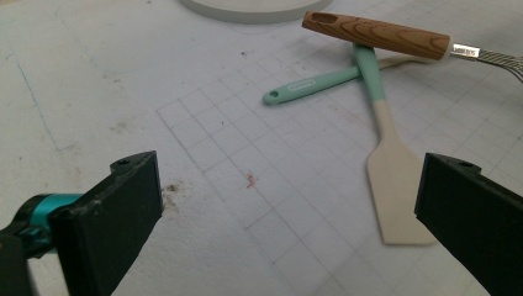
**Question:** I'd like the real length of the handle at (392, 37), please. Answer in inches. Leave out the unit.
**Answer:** 4.6

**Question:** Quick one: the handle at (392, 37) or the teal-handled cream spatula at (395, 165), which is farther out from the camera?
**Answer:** handle

